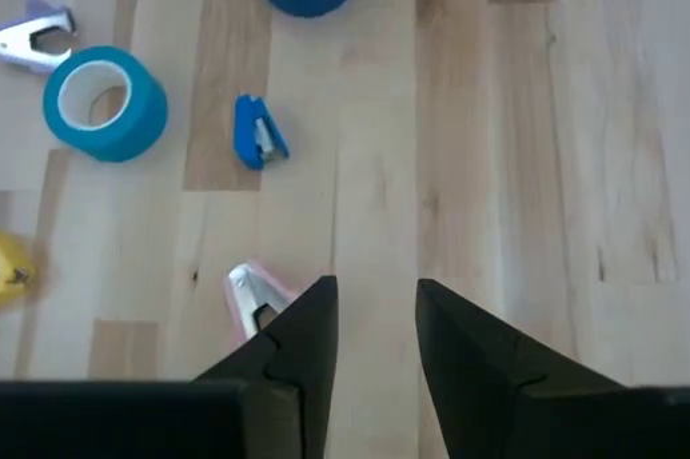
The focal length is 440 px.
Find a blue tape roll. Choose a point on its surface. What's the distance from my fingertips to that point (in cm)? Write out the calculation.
Where the fingertips would meet: at (379, 293), depth ≈ 10.9 cm
Blue tape roll: at (100, 67), depth ≈ 24.7 cm
Ahead = object depth − fingertip depth = 24.7 − 10.9 = 13.8 cm
Right of the fingertips ≈ -14.6 cm
Down from the fingertips ≈ -10.6 cm
Total distance = √(ahead² + right² + down²) = √(13.8² + (-14.6)² + (-10.6)²) = 22.7 cm
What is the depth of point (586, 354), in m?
0.214
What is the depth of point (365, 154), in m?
0.246
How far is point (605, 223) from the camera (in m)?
0.226
